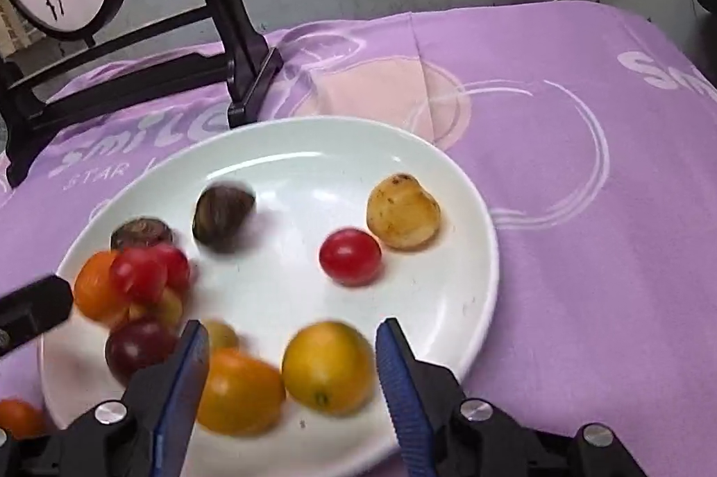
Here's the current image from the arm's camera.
the white oval plate vs the red tomato at (349, 253) nearer camera	The red tomato
width across the red tomato at (349, 253)	3.1 centimetres
measured distance the red tomato at (349, 253) to the white oval plate at (310, 172)	9.4 centimetres
